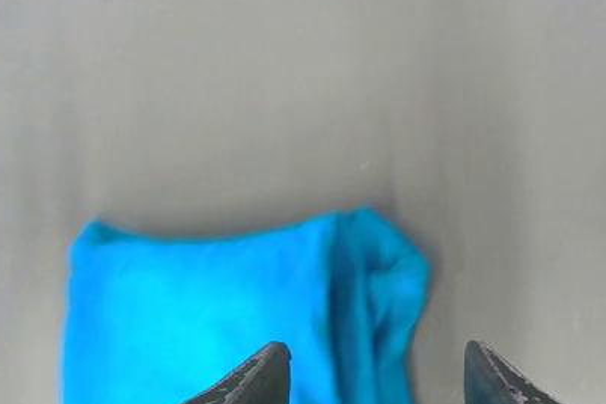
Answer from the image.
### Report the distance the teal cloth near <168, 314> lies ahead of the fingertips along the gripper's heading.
About 75 millimeters

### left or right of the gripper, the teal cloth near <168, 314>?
Left

